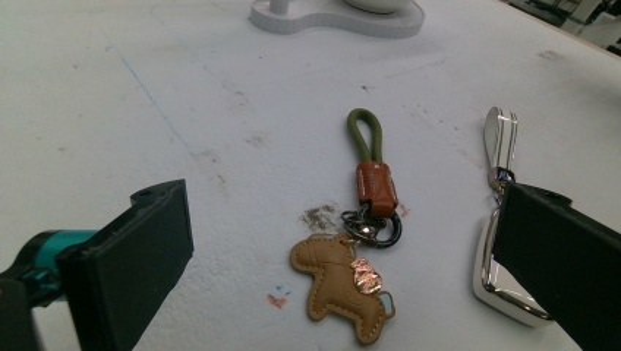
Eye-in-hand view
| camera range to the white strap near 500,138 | 9.9 in |
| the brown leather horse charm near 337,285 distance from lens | 6.0 in |
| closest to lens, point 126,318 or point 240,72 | Point 126,318 |
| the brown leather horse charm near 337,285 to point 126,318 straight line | 4.2 in |
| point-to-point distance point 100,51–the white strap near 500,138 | 12.8 in |
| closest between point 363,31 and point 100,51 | Point 100,51 |
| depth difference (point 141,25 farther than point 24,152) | 4.6 in |
